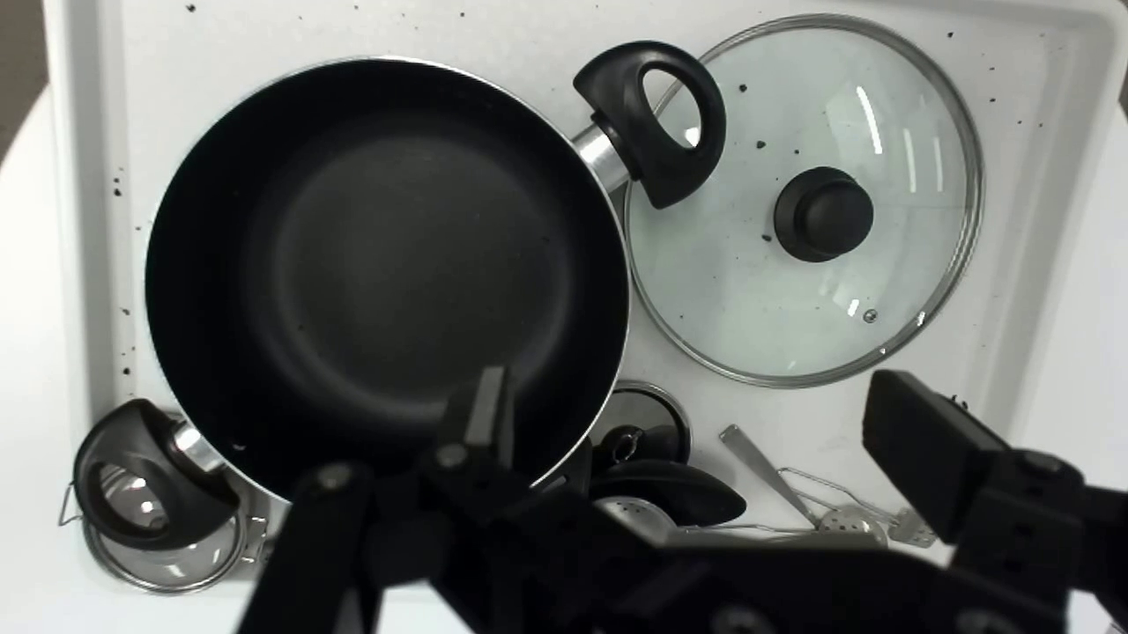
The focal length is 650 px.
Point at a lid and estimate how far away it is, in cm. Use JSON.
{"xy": [781, 283], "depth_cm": 46.4}
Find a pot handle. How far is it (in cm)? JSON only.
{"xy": [671, 168], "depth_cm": 33.0}
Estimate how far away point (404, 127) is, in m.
0.41
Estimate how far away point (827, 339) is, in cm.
47.6
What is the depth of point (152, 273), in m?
0.34
